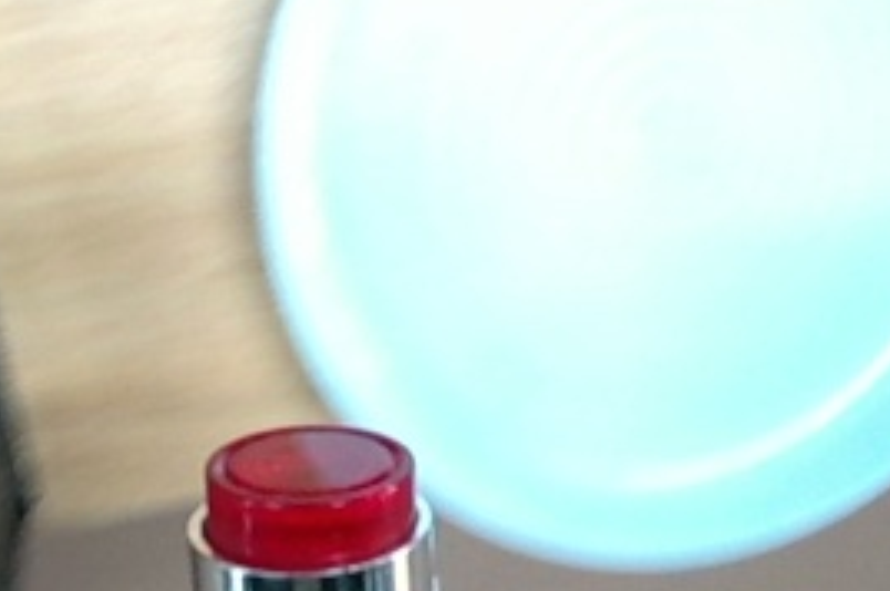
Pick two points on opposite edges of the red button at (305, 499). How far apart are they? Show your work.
Real size ≈ 2.2 cm
Edge pixels: (207, 499), (413, 499)
Apparent size = 413 - 207 = 206 px
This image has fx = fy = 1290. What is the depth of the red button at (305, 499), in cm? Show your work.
Depth = focal length × real size / apparent size = 1290 × 2.2 / 206 = 13.8 cm
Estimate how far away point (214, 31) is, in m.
0.258
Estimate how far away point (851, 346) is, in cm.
31.1
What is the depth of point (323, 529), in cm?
13.2
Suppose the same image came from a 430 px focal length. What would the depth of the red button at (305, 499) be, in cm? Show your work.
Depth = focal length × real size / apparent size = 430 × 2.2 / 206 = 4.6 cm
